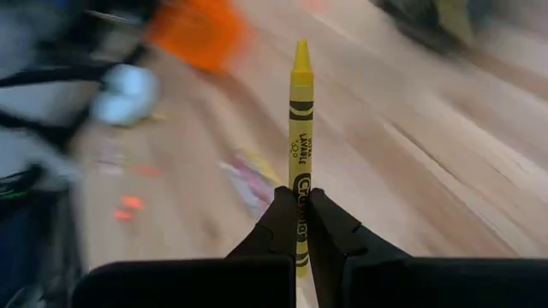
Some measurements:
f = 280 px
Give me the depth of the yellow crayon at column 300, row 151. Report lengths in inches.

3.8 in

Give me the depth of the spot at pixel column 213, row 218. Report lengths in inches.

14.1 in

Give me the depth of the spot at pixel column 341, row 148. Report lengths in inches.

11.9 in

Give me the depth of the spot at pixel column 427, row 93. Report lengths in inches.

10.8 in

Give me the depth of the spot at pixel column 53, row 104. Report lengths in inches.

24.9 in

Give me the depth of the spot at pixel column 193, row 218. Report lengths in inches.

14.8 in

